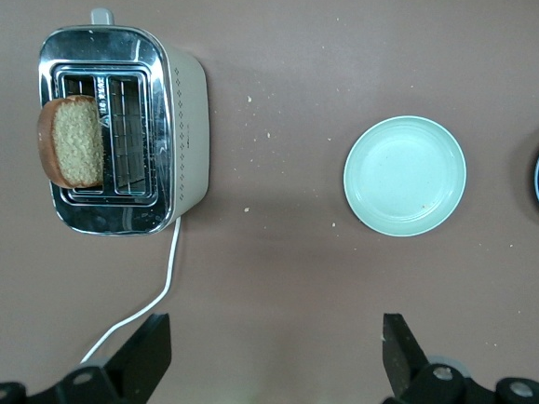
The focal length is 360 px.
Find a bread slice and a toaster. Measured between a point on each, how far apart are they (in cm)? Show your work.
Bread slice: pixel (69, 127), depth ~ 39.3 cm
Toaster: pixel (147, 87), depth ~ 40.7 cm
Offset across the image ~ 9.3 cm
Depth offset = 40.7 - 39.3 = 1.4 cm
Straight-line distance = sqrt(offset across the image**2 + depth offset**2) = sqrt(9.3**2 + 1.4**2) = 9.4 cm
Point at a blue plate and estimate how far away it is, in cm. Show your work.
Position in the image: (404, 173)
Edge pixels: (343, 176), (465, 176)
Apparent span = 465 - 343 = 122 px
Actual span ~ 19.8 cm
Depth = focal length * actual span / apparent span = 360 * 19.8 / 122 = 58.4 cm
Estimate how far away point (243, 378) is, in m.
0.68
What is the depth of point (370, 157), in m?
0.59
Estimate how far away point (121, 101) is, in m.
0.43
